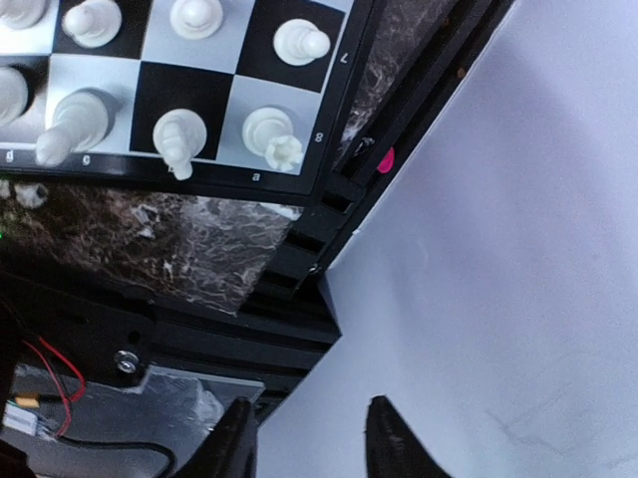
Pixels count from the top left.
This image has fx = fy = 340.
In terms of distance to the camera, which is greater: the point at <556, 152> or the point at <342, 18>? point at <556, 152>
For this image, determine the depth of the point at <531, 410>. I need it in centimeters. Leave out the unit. 11.4
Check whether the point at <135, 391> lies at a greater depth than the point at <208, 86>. yep
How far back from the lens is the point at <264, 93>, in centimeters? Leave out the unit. 10.9
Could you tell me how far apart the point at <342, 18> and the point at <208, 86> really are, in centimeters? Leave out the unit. 5.1
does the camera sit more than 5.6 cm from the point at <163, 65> yep
